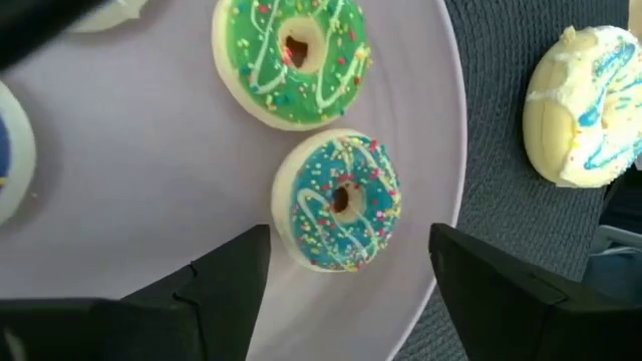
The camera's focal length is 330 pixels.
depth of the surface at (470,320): 3.2 in
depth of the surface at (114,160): 3.6 in
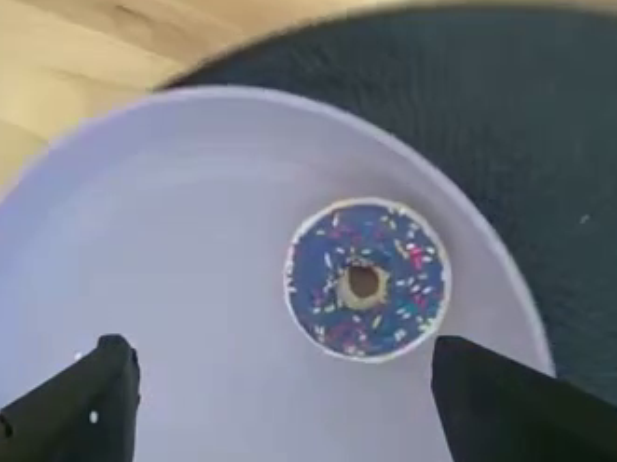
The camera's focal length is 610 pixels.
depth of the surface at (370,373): 7.6 in
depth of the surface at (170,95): 6.9 in
